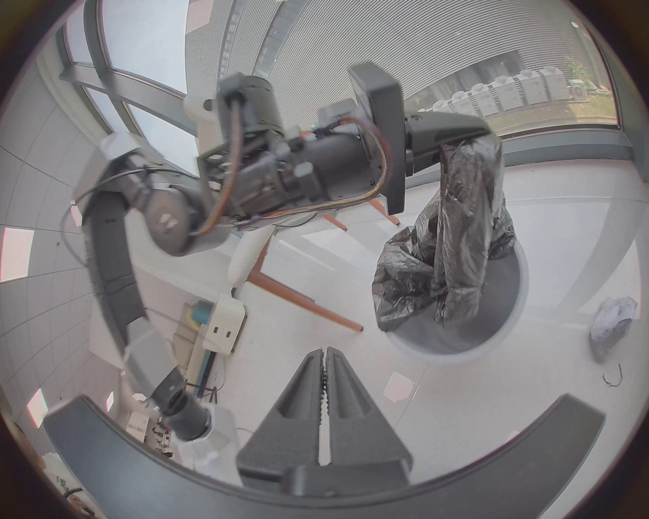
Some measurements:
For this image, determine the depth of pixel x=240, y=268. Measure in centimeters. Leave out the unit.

37.3

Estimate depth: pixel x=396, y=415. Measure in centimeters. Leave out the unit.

33.6

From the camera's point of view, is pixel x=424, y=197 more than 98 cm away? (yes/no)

No.

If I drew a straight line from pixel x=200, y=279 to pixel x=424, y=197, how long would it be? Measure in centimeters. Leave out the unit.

331.9

